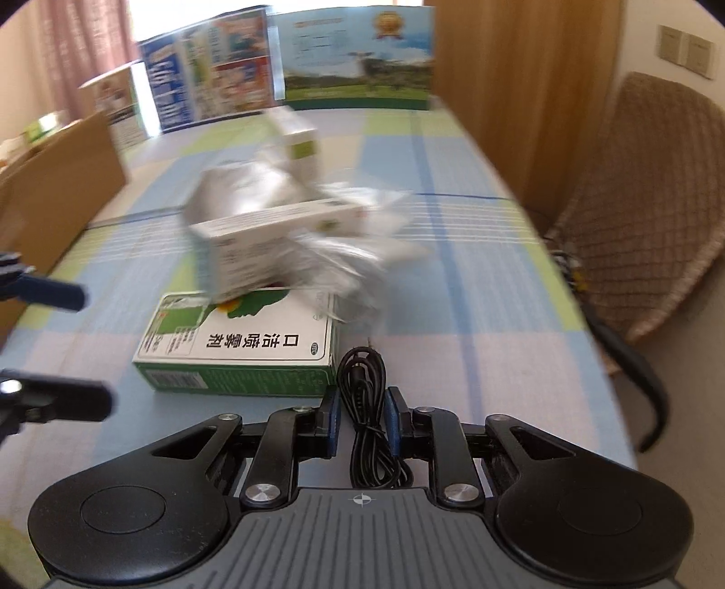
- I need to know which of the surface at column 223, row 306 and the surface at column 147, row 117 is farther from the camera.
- the surface at column 147, row 117
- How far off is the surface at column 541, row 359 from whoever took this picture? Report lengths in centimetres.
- 19.0 cm
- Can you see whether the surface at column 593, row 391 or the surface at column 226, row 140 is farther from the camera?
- the surface at column 226, row 140
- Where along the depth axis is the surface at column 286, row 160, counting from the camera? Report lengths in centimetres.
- 29.6 cm
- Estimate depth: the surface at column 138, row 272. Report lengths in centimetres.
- 26.5 cm
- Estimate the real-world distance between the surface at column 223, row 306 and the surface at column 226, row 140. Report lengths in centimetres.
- 42.5 cm
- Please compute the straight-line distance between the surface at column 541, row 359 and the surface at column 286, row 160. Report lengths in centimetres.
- 27.6 cm
